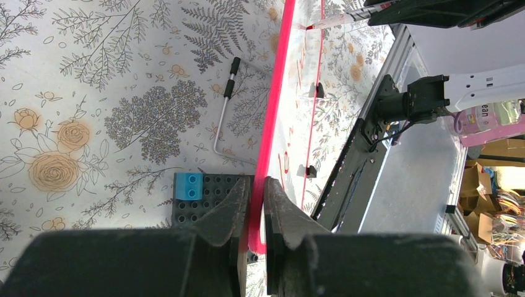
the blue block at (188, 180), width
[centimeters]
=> 3.3cm, roughly.
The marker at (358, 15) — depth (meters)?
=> About 0.239m from the camera.
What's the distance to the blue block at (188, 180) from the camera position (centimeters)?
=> It's about 31.6cm away.
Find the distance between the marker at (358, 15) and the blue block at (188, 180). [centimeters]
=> I get 24.8cm.
